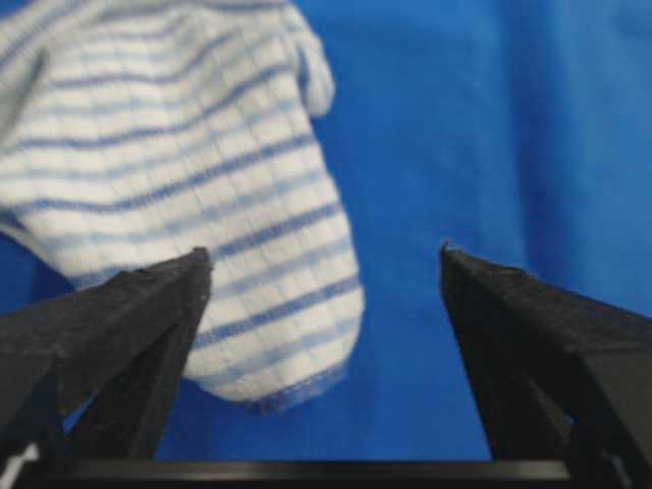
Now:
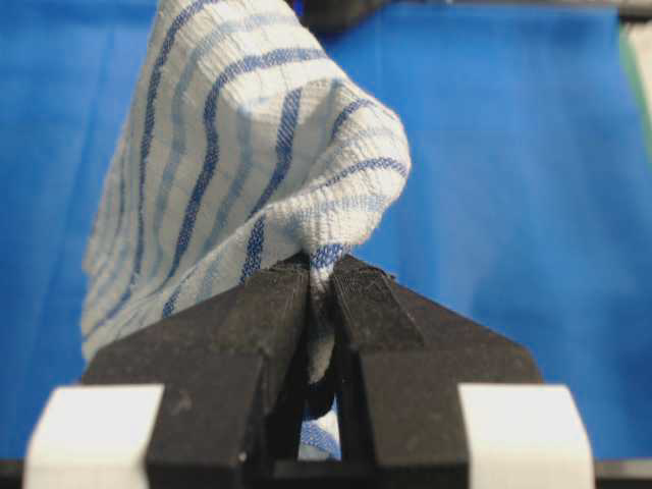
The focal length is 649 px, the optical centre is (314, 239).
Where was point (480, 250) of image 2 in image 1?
out of view
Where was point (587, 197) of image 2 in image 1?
out of view
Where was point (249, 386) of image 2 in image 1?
on the gripper
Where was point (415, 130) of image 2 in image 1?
out of view
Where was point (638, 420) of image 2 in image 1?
out of view
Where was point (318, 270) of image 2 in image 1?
moved
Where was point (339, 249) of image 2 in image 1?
moved
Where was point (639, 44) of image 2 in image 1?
out of view
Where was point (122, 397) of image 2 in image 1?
moved
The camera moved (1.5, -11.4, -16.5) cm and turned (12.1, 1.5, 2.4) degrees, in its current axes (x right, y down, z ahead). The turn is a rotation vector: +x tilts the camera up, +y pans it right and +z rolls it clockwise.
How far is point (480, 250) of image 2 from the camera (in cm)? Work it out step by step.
Same point in image 1: out of view, so can't triangulate
Estimated depth ≈ 54.4 cm
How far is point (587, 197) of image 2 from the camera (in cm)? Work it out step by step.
Same point in image 1: out of view, so can't triangulate
Estimated depth ≈ 57.6 cm
